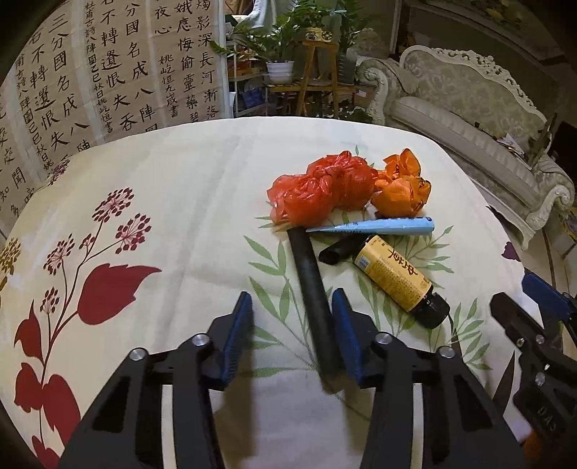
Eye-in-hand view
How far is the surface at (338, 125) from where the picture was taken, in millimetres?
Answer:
Approximately 294 millimetres
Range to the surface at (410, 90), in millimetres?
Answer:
Approximately 1268 millimetres
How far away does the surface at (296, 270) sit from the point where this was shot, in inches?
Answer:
Approximately 6 inches
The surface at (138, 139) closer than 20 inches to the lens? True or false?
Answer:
True
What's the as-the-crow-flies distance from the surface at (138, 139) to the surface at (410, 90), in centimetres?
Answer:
Approximately 188 centimetres
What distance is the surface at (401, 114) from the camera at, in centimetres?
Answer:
Approximately 121 centimetres
